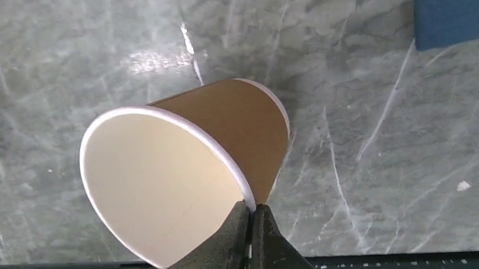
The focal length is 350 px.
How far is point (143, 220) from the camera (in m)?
0.180
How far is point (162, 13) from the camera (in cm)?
20.4
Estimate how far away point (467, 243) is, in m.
0.292
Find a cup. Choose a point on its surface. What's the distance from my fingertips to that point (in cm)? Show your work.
Where the fingertips would meet: pixel (255, 209), depth ≈ 14.9 cm
Cup: pixel (167, 165), depth ≈ 18.9 cm
Ahead = object depth − fingertip depth = 18.9 − 14.9 = 4.0 cm
Right of the fingertips ≈ -4.9 cm
Down from the fingertips ≈ -1.9 cm
Straight-line distance = √(ahead² + right² + down²) = √(4.0² + (-4.9)² + (-1.9)²) = 6.6 cm
